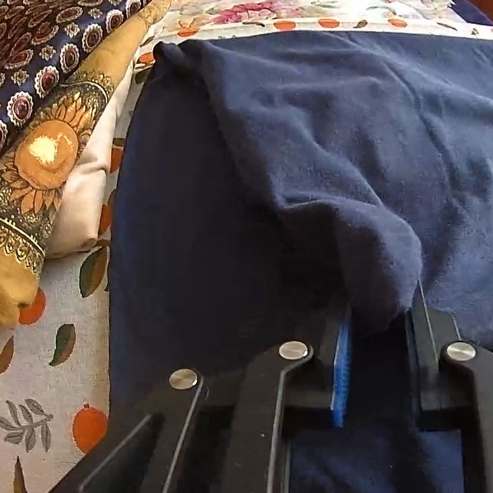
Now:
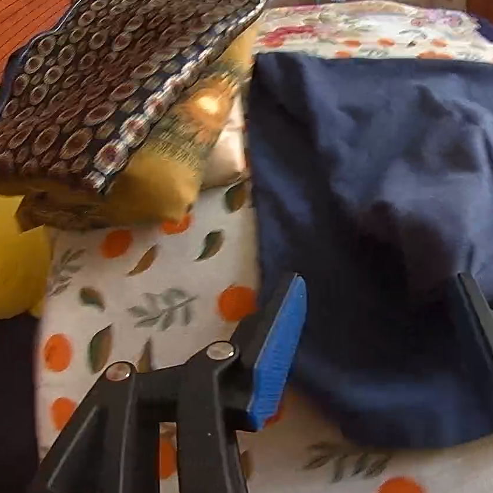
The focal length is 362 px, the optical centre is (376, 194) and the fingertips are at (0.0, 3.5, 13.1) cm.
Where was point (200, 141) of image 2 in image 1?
[28, 209]
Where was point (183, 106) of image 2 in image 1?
[12, 156]
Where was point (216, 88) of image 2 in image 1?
[61, 118]
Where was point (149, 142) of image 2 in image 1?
out of view
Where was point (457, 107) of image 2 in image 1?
[404, 88]
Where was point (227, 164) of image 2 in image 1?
[77, 226]
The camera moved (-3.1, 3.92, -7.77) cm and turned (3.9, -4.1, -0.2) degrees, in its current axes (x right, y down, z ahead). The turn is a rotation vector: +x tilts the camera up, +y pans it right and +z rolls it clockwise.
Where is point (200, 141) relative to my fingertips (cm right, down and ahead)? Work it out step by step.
Same point in image 1: (28, 209)
Lens distortion: too large to triangulate
Depth by eye ≈ 17.3 cm
Right of the camera ≈ -9.3 cm
Down from the camera ≈ -2.8 cm
Offset = (right, down, depth) − fingertips = (-9.3, -2.8, 17.3) − (0.0, 3.5, 13.1) = (-9.3, -6.3, 4.2) cm
Is that point where the fingertips would close? no
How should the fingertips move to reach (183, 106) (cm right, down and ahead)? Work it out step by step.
Same point in image 1: (12, 156)
Lens distortion: too large to triangulate
Depth by eye ≈ 17.3 cm
Right of the camera ≈ -10.5 cm
Down from the camera ≈ -4.8 cm
Offset = (right, down, depth) − fingertips = (-10.5, -4.8, 17.3) − (0.0, 3.5, 13.1) = (-10.5, -8.3, 4.2) cm
Is that point where the fingertips would close? no
